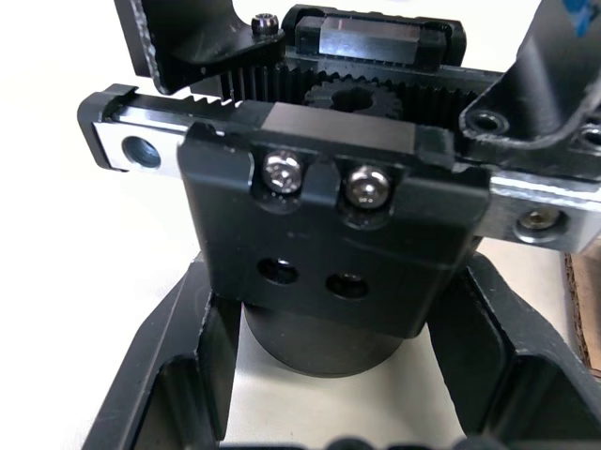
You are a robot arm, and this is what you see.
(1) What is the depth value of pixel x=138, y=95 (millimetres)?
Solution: 62 millimetres
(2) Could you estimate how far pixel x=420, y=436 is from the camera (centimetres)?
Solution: 8.2 centimetres
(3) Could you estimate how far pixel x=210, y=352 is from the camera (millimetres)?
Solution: 62 millimetres
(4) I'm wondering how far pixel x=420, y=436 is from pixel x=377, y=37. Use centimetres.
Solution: 8.4 centimetres
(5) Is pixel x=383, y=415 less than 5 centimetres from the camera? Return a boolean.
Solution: false
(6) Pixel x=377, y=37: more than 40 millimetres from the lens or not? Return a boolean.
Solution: true
